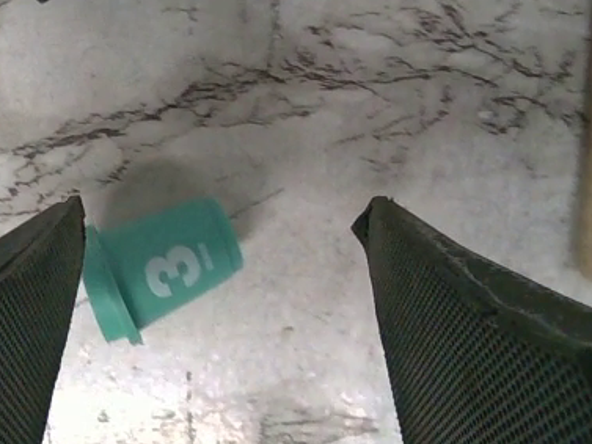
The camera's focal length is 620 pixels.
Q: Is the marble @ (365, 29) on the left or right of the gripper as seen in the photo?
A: Right.
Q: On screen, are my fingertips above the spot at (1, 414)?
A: Yes.
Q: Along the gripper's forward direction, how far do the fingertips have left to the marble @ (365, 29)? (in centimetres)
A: 7.3 cm.
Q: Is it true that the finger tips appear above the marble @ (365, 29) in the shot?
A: No.
